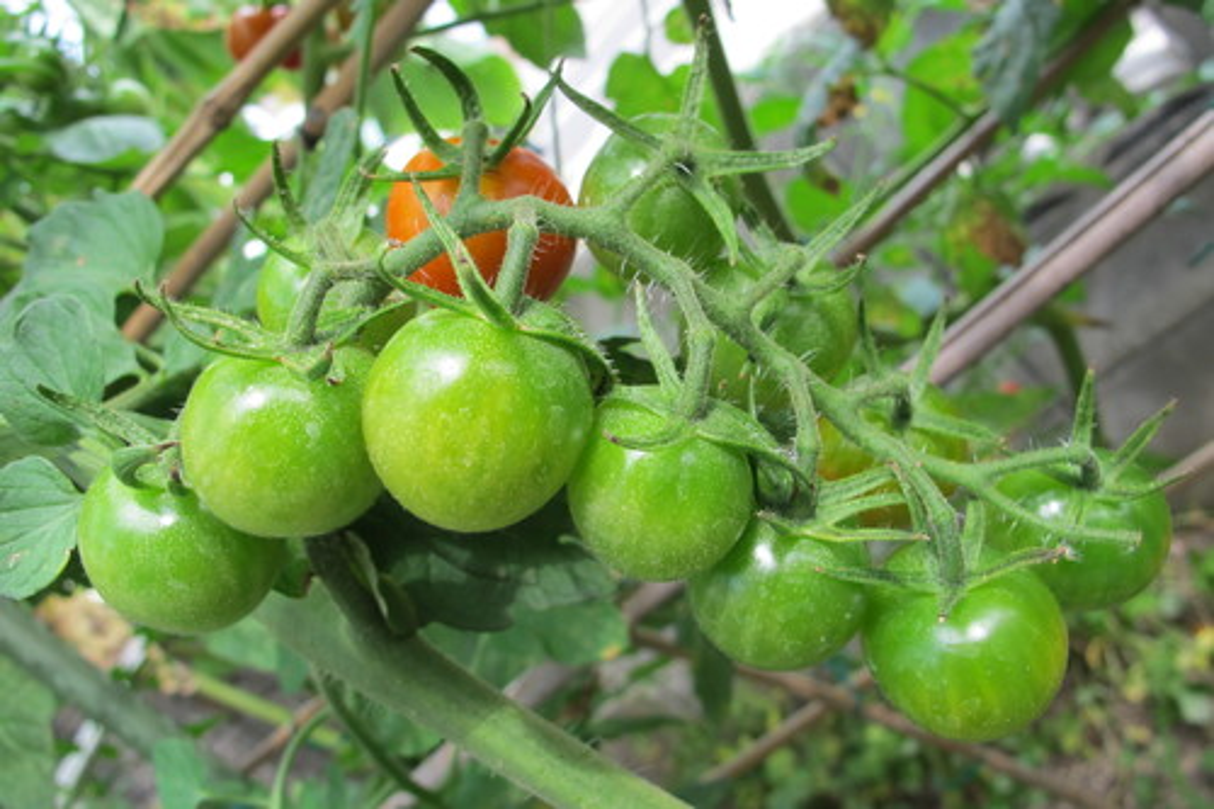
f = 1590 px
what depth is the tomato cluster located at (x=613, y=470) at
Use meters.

0.216 meters

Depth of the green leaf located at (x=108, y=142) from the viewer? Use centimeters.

41.2 centimeters

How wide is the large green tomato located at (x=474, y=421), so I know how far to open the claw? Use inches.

1.1 inches

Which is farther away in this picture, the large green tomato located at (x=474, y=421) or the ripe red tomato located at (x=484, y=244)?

The ripe red tomato

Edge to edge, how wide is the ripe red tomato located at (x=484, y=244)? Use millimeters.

29 millimeters

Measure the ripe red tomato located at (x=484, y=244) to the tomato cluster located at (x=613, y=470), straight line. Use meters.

0.046 meters

